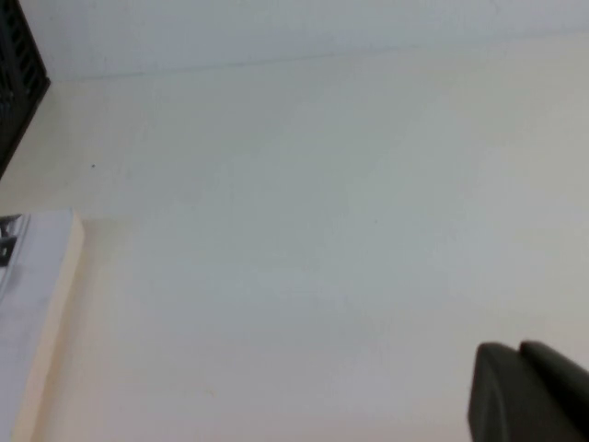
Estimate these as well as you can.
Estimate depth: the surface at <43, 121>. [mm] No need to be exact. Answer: 519mm.
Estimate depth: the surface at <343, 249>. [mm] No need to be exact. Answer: 363mm.
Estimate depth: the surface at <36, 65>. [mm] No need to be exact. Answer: 547mm.
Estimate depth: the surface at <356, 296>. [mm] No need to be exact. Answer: 332mm.
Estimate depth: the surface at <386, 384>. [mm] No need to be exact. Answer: 288mm.
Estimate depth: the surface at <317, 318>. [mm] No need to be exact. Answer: 322mm.
